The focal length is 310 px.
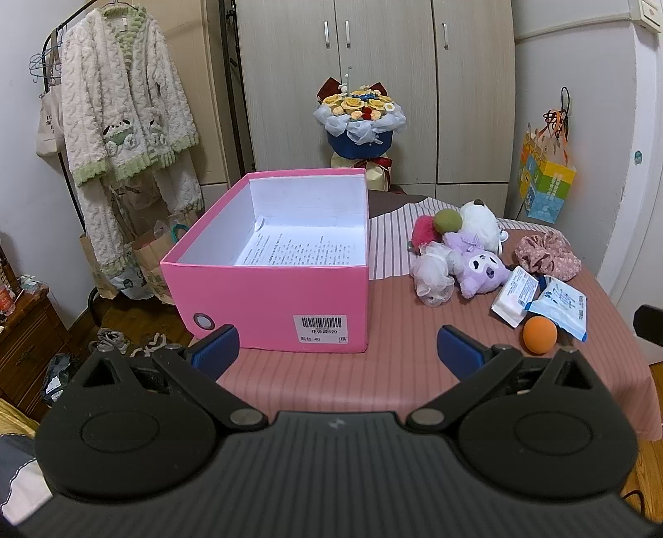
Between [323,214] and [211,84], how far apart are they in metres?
0.942

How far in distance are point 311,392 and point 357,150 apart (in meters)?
0.743

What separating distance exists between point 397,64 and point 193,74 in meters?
0.810

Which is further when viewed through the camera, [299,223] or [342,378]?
[299,223]

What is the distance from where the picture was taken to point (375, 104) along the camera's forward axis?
81.4 cm

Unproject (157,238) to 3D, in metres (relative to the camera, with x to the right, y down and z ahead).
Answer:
(-0.725, -0.068, 1.119)

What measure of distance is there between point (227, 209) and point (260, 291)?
0.211 m

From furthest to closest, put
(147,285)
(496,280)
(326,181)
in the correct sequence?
(147,285) → (326,181) → (496,280)

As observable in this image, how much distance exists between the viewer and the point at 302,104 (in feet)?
3.331

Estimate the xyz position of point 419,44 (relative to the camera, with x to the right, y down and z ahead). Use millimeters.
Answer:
(306, -755, 889)

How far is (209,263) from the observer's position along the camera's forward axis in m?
0.376

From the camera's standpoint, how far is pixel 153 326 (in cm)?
126.8

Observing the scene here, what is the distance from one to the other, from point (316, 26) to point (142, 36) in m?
0.649

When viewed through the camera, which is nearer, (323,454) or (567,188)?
(323,454)

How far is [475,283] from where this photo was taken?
353 mm

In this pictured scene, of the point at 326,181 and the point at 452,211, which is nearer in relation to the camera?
the point at 452,211

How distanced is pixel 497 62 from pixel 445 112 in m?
0.320

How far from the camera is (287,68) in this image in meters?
0.942

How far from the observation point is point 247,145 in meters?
1.175

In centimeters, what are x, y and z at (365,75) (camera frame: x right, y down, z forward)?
(11.0, -63.7, 95.9)

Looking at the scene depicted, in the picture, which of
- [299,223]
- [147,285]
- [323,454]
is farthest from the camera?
[147,285]

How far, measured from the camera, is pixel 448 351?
0.123 metres

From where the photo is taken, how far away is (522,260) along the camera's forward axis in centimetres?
39.5
